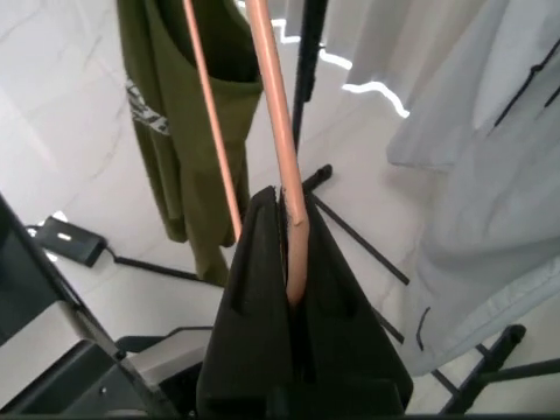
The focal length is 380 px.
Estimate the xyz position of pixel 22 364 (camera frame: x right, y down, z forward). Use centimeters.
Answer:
(-23.5, 14.2, 32.1)

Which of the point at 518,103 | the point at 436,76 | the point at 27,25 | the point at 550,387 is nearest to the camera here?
the point at 518,103

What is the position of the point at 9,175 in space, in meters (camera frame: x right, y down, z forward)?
(-0.951, -0.122, 1.234)

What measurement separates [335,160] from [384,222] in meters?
0.28

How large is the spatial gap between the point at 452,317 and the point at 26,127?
4.970ft

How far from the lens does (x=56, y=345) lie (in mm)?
327

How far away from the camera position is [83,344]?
33.2 cm

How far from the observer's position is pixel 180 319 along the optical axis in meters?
1.05

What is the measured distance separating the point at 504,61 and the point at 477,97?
6.1 centimetres

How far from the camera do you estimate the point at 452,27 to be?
1192 mm

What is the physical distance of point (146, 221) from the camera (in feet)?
3.93

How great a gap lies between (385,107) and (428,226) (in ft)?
2.94

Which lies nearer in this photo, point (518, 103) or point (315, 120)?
point (518, 103)

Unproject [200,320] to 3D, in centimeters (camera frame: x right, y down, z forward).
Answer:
(-22.7, 31.3, 104.9)

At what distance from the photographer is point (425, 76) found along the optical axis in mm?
1352

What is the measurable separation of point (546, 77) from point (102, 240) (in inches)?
43.64

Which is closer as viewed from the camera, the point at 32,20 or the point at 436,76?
the point at 436,76

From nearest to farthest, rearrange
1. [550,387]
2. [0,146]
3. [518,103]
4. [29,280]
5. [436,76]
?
[29,280]
[518,103]
[436,76]
[550,387]
[0,146]

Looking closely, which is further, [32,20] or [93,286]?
[32,20]

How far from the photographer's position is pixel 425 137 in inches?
33.36

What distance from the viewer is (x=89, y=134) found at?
4.417ft

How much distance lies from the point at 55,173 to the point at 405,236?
1.21 meters

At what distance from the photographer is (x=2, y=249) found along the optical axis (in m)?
0.37
